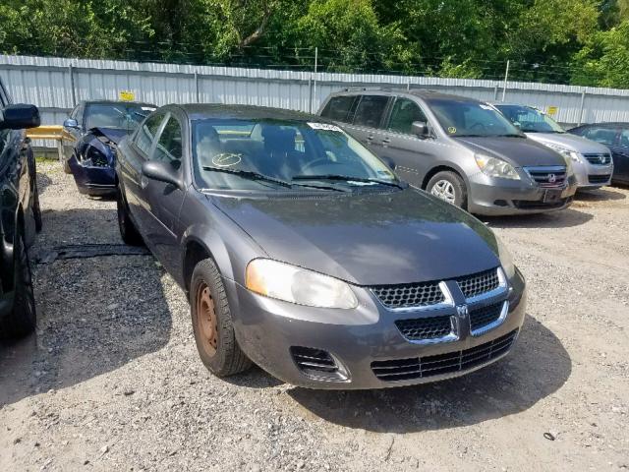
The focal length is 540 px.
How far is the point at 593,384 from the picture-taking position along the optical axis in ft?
11.2

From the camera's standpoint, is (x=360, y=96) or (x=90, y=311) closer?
(x=90, y=311)

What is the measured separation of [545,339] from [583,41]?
33475 mm

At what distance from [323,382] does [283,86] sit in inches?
496

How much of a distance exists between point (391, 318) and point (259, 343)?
0.70m

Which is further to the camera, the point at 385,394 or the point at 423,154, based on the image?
the point at 423,154

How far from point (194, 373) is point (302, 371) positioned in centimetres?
94

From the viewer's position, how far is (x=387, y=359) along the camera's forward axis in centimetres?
266

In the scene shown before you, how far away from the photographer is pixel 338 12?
73.3ft

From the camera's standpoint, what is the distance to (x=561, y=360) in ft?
12.2

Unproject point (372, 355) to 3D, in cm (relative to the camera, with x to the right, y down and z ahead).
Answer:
(28, 58, 264)

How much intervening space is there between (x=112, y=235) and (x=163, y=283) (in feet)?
5.96

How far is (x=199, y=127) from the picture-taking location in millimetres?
4039

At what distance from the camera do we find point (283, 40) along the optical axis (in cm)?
2183

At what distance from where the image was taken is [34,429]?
9.20 feet

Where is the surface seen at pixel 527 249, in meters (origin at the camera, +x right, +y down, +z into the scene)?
(2.51, 0.16, 6.42)

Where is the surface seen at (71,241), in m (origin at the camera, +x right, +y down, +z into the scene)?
(-2.68, 0.06, 5.98)

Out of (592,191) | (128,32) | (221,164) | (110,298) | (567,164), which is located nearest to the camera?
(221,164)

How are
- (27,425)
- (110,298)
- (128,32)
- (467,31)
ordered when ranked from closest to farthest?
(27,425) < (110,298) < (128,32) < (467,31)

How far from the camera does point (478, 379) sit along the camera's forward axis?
341cm

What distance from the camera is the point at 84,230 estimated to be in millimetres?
6434

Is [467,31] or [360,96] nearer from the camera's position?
[360,96]

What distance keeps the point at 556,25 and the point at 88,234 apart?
104ft
